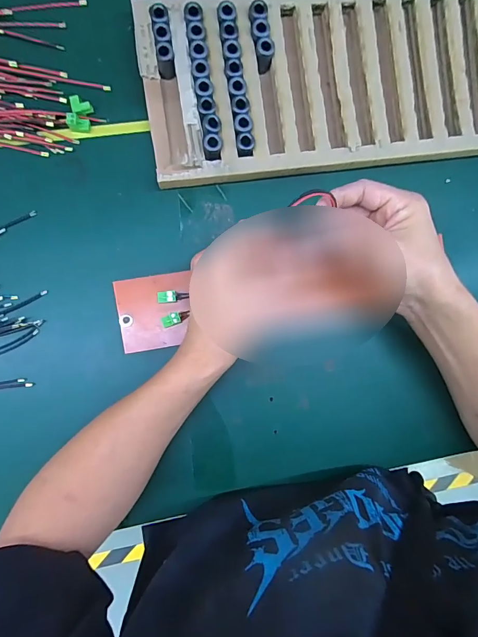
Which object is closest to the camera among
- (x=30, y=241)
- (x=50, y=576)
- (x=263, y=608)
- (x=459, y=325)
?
(x=263, y=608)

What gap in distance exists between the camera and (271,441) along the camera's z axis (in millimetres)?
384

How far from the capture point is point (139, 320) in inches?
14.16

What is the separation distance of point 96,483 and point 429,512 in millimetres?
297

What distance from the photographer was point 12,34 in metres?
0.362

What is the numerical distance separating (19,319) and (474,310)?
42.0 centimetres

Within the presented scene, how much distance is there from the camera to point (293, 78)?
38.6 centimetres

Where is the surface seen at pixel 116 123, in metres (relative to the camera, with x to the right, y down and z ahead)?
(-0.122, -0.193, 0.374)

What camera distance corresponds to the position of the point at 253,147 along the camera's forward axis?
362 millimetres

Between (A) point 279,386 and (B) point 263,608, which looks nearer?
(B) point 263,608

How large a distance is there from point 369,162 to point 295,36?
150 millimetres

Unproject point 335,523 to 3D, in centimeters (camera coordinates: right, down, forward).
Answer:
(6.8, 14.5, 25.0)

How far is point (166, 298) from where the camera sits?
1.154 feet

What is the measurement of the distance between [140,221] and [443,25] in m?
0.375

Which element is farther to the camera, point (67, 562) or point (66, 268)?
point (66, 268)

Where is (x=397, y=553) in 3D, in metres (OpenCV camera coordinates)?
(0.112, 0.166, 0.249)

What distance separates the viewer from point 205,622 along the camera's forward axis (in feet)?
0.661

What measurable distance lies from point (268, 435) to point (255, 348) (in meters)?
0.095

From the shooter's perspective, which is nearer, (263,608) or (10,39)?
(263,608)

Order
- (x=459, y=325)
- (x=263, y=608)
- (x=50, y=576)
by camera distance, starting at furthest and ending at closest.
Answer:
(x=459, y=325) → (x=50, y=576) → (x=263, y=608)

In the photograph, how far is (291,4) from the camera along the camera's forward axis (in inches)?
14.74

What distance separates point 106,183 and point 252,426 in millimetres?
288

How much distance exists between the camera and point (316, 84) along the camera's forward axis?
373 mm
